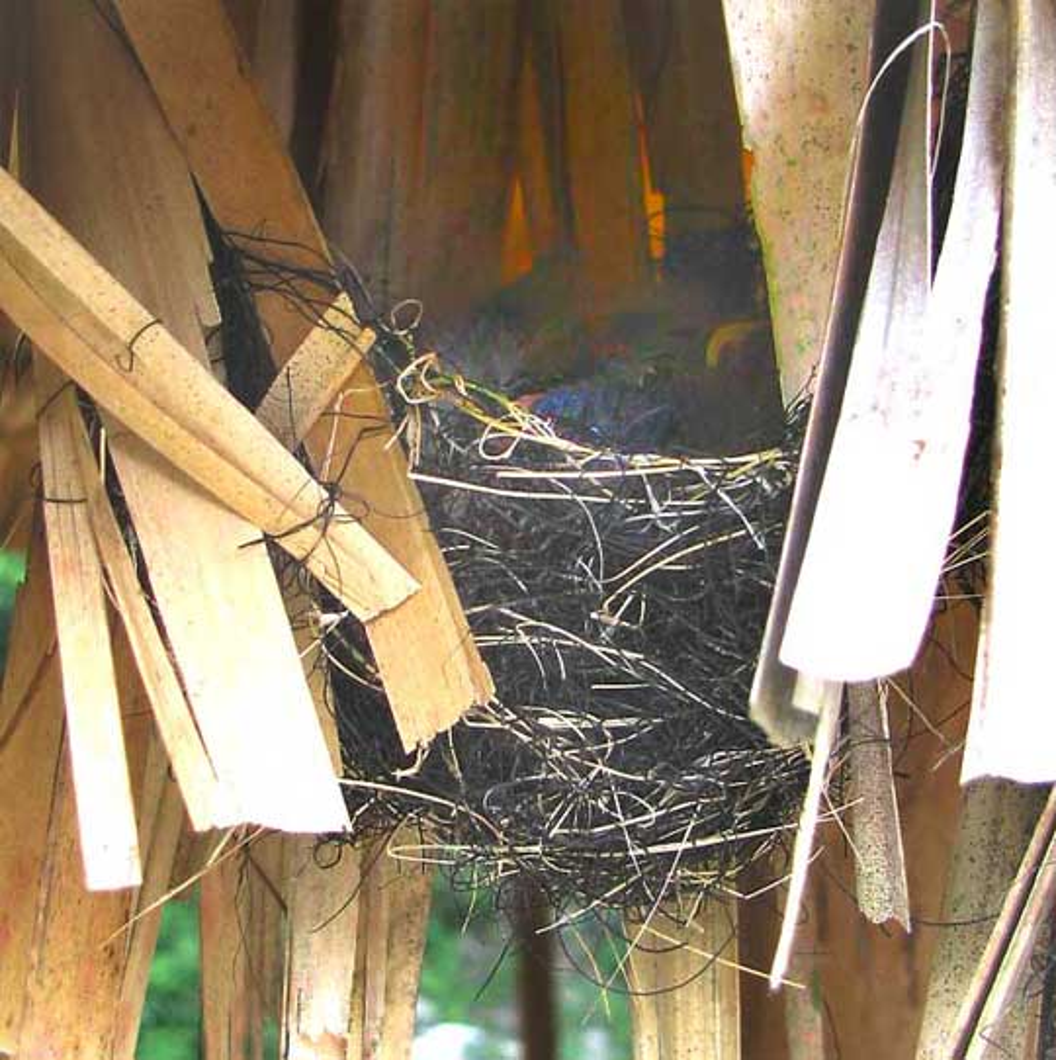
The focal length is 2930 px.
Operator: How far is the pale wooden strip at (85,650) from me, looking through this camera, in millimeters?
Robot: 563
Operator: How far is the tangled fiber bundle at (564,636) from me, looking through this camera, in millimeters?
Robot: 582
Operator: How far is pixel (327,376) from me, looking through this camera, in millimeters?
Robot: 595
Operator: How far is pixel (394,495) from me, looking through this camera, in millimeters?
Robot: 589
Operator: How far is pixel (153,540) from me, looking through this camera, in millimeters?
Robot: 575
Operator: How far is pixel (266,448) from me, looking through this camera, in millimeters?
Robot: 568
